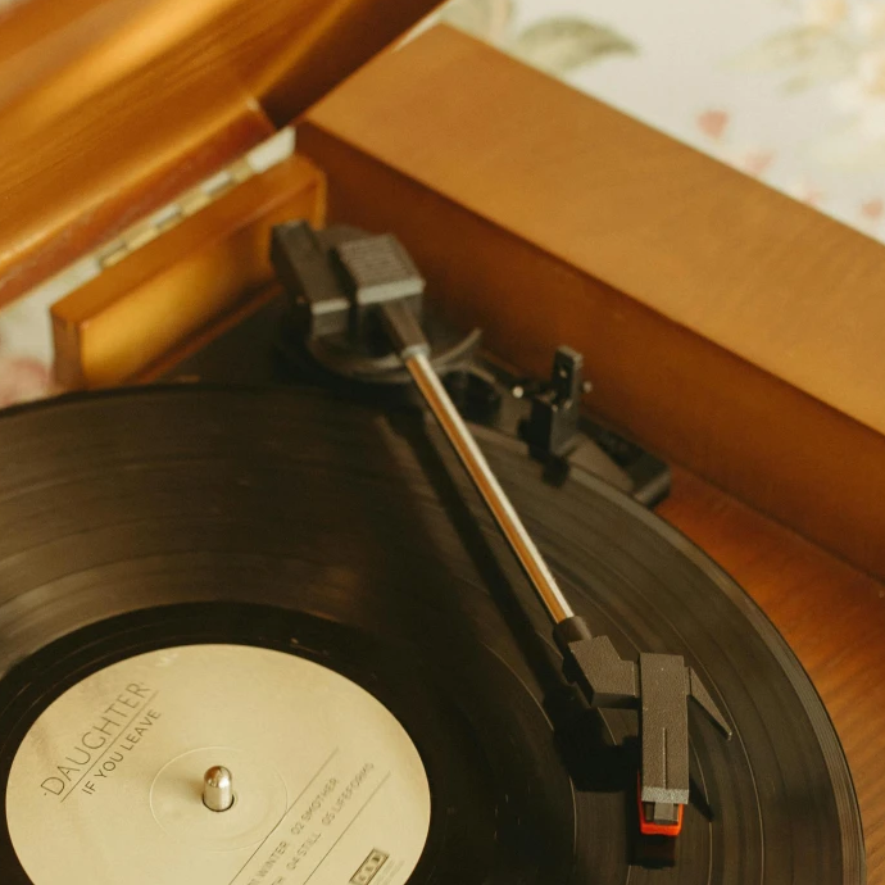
How far into the scene is the white record label near x=195, y=852, counting from the camera?

Its depth is about 76.9 centimetres.

The spot at x=136, y=797 is how far from the camera?

Approximately 78.0 centimetres.

how far the spot at x=413, y=531 from the white record label near x=195, y=852

About 12.7 centimetres.

distance from camera to the spot at x=413, y=531?

I'd say 84.6 centimetres.

What's the depth of the spot at x=527, y=862 in this frame?

Its depth is about 76.3 centimetres.

